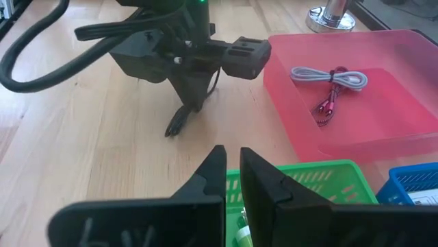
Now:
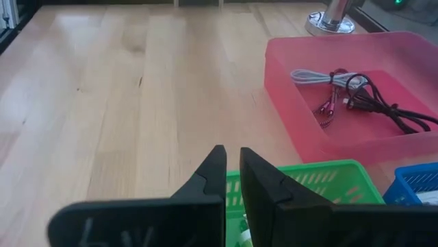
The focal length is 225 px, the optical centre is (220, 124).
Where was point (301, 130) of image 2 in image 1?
[299, 129]
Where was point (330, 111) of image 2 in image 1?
[329, 110]
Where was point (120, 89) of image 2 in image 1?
[118, 84]
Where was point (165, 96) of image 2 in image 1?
[164, 91]
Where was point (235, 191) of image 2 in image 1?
[234, 188]
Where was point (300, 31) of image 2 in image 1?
[300, 25]
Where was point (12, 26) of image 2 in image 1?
[7, 16]
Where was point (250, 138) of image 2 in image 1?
[248, 137]
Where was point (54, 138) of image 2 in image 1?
[53, 133]
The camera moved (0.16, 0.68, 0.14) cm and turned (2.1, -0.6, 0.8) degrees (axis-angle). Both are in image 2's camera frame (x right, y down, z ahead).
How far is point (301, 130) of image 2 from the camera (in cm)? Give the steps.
Same point in image 1: (299, 129)
Lens distortion: small
Without the rotation = (299, 129) rotated by (-2.1, 0.6, -0.8) degrees = (302, 136)
Parallax in y = 136 - 130 = 6 px, too small to triangulate
Depth by eye ~ 25.1 cm
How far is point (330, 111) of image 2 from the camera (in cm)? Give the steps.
Same point in image 1: (329, 110)
Lens distortion: small
Without the rotation = (329, 110) rotated by (-2.1, 0.6, -0.8) degrees = (332, 117)
Parallax in y = 117 - 111 = 6 px, too small to triangulate
Depth by eye ~ 30.4 cm
